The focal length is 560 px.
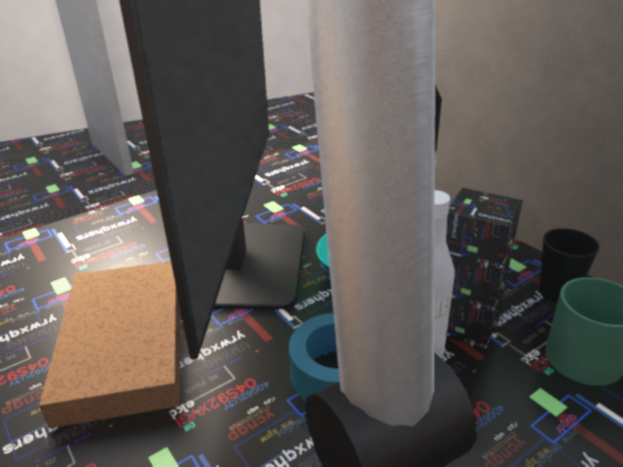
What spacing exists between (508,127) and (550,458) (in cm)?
67.2

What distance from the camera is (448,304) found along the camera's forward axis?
62.9 cm

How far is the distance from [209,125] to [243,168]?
205 millimetres

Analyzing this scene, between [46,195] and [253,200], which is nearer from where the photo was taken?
[253,200]

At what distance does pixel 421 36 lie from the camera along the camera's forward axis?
25.0 centimetres

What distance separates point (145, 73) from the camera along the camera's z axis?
0.42 meters

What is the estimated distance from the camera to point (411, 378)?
1.071ft

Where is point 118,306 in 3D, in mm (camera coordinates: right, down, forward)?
(-258, 98, 742)

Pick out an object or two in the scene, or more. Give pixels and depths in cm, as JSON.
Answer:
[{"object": "cup", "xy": [563, 263], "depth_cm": 74.0}, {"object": "box", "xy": [479, 262], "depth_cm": 65.1}, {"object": "monitor", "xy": [210, 154], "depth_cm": 61.9}]

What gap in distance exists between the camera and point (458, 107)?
45.45 inches

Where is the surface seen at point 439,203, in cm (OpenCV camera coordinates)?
(13.0, -3.0, 56.6)

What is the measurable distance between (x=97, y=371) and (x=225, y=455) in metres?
0.18

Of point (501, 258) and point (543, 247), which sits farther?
point (543, 247)

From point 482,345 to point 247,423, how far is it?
1.013 feet

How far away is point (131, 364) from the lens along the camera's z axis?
0.65 m

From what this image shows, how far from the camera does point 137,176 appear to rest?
263.1 centimetres

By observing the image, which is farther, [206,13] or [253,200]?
[253,200]

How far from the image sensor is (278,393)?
65.9 cm
